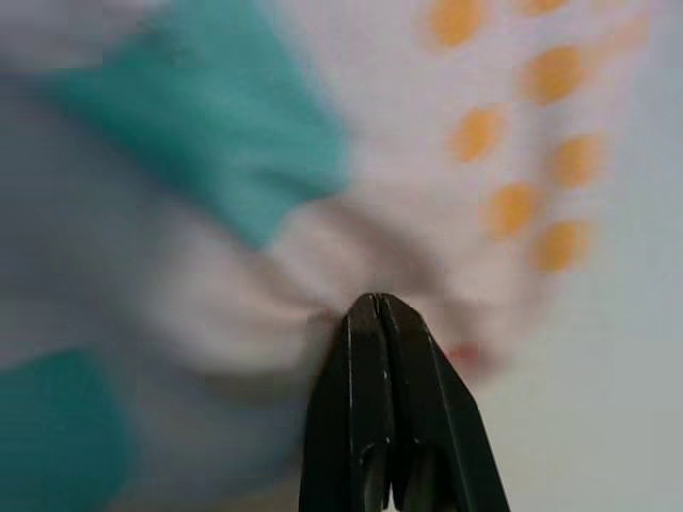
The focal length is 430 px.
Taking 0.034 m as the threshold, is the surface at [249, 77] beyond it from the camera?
yes
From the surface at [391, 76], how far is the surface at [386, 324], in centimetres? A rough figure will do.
5 cm
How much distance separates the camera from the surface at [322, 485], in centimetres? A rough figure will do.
6 cm
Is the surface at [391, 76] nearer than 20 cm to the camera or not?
yes
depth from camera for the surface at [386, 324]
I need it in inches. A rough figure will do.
3 in
